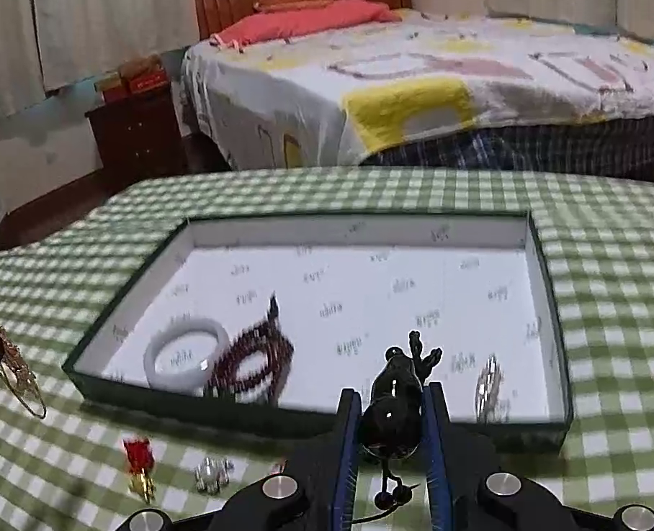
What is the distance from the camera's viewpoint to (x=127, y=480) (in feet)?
0.75

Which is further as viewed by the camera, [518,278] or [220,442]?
[518,278]

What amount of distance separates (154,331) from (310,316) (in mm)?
133

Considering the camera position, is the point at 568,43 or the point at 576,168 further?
the point at 568,43

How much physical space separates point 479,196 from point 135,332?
38.7 cm

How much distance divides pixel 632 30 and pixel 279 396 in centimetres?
182.8

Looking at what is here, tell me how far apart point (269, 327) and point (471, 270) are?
164mm

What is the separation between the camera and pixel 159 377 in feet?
0.95

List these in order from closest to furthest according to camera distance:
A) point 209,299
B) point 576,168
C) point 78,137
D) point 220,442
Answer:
1. point 220,442
2. point 209,299
3. point 576,168
4. point 78,137

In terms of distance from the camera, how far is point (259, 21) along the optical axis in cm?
199.7

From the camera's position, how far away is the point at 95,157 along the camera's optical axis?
7.620 ft

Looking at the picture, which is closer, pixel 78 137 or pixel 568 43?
pixel 568 43

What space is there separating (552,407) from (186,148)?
89.71 inches

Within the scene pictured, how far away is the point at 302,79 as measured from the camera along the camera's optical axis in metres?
0.76

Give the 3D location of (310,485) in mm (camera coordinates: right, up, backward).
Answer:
(-4, -43, -80)

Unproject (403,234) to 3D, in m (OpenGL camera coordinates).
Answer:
(0.066, 0.027, -0.379)

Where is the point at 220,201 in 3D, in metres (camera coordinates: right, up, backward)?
(-0.145, 0.087, -0.583)

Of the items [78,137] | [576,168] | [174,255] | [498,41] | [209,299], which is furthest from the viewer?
[78,137]

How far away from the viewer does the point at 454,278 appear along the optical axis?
336 millimetres

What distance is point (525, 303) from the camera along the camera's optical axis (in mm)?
297

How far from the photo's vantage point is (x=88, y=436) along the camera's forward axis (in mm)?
262

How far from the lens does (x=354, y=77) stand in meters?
0.72

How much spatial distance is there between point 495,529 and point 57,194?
9.398 feet
